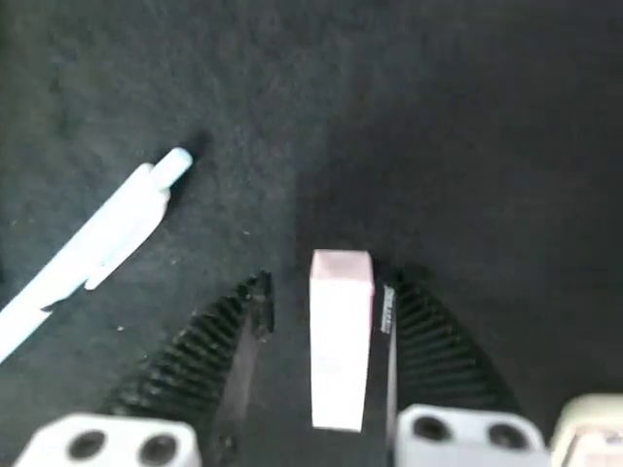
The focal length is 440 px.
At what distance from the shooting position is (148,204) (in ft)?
0.392

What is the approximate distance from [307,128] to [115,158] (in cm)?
5.2

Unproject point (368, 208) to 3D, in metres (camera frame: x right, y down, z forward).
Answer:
(0.017, -0.005, 0.116)

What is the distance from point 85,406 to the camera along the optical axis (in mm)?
173

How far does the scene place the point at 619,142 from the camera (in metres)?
0.100

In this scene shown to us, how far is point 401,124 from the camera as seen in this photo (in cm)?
10.4

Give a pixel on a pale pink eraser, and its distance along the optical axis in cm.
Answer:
[342,336], 12.4 cm

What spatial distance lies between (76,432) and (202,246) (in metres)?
0.061

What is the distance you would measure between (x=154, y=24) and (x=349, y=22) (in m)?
0.043

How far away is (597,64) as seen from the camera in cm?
9.2

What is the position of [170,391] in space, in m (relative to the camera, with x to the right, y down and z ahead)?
(-0.027, 0.032, 0.089)

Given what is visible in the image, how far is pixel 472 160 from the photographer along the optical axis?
0.107 meters

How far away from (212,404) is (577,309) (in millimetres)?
103

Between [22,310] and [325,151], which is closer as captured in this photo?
[325,151]

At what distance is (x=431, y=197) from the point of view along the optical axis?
4.44 inches

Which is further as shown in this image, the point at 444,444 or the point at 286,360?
the point at 286,360

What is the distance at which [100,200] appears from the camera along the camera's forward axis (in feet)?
0.408

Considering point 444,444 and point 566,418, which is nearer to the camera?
point 444,444
